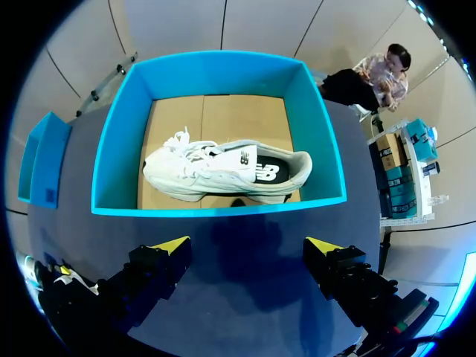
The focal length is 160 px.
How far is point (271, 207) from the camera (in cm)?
17.8
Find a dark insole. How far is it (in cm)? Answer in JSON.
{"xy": [271, 169], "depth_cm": 28.3}
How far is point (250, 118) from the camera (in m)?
0.35
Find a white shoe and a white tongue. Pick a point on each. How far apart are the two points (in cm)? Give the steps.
White shoe: pixel (187, 170), depth ≈ 21.2 cm
White tongue: pixel (240, 160), depth ≈ 20.9 cm
Offset in the image plane ≈ 7.7 cm
Depth offset = 21.2 − 20.9 = 0.3 cm
Total distance = √(offset in the image plane² + depth offset²) = √(7.7² + 0.3²) = 7.7 cm
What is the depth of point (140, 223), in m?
0.27
